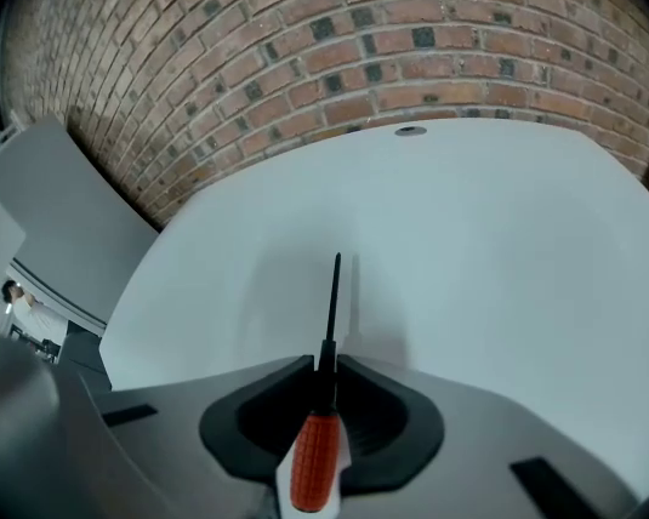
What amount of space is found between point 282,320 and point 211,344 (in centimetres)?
8.3

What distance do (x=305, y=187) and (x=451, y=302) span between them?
0.812 feet

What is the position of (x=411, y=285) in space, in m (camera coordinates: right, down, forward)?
(0.063, 0.018, 0.122)

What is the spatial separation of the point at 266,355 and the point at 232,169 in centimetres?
57.6

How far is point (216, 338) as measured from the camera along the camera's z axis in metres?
0.153

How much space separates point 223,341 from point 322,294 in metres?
0.104

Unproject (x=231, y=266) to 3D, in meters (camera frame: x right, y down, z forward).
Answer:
(-0.118, 0.008, 0.215)

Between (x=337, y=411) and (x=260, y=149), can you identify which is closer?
(x=337, y=411)

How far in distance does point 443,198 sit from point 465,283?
0.324 ft

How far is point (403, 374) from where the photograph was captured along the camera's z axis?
0.101m

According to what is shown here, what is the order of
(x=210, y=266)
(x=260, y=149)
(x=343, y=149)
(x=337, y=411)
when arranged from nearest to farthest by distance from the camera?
(x=337, y=411) → (x=210, y=266) → (x=343, y=149) → (x=260, y=149)

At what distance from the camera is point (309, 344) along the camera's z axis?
4.75 inches

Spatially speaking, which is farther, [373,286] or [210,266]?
[210,266]

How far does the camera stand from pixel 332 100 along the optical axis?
1.071 ft

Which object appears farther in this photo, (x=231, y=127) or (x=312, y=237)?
(x=231, y=127)

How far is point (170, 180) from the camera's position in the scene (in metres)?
0.555

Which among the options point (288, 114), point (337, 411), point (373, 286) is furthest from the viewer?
point (288, 114)

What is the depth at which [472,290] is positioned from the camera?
103mm

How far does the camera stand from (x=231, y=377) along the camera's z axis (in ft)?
0.424

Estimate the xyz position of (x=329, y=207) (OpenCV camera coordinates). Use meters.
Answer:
(0.006, -0.062, 0.214)

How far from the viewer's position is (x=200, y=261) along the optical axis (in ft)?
0.844

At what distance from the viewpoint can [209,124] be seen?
390mm

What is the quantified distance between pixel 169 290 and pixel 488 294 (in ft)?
1.313
